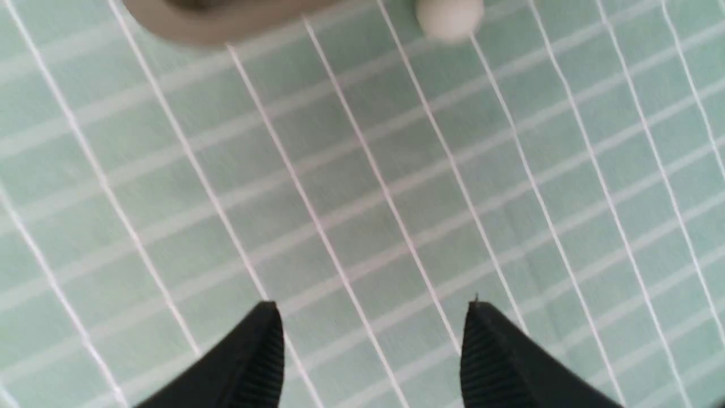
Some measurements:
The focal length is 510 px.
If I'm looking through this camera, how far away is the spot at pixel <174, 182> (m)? 0.29 m
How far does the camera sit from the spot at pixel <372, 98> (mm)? 318 mm
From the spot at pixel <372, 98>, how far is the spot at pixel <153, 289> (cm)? 17 cm
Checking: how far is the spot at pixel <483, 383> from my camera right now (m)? 0.10 m
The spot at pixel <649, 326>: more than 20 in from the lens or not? No
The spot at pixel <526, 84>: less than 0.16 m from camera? No
